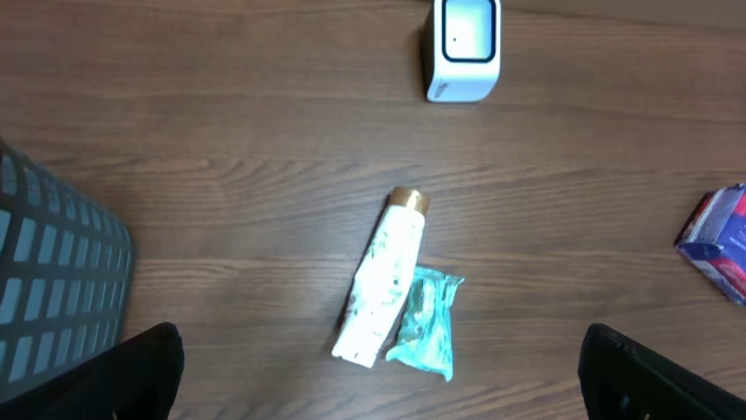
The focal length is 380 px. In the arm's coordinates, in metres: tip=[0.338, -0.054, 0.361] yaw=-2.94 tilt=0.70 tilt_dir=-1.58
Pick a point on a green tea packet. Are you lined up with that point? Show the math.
Green tea packet: at (423, 349)
Going straight down, the gripper lands at: (319, 306)
Error right in the picture ≈ 0.116 m
Error up in the picture ≈ -0.045 m
Picture right, in the arm's axes = (cos(yaw), sin(yaw)) = (cos(-2.94), sin(-2.94)) = (-0.980, -0.200)
Picture up, in the arm's axes = (-sin(yaw), cos(yaw)) = (0.200, -0.980)
Move = error right × picture right + error up × picture up = 0.116 × (-0.980, -0.200) + (-0.045) × (0.200, -0.980) = (-0.123, 0.021) m
Target = tip + move = (0.338, -0.054) + (-0.123, 0.021) = (0.215, -0.033) m
Distance to move = √((-0.123)² + 0.021²) = 0.125 m
Lined up (within 0.02 m)? 0.125 ≥ 0.02, so no
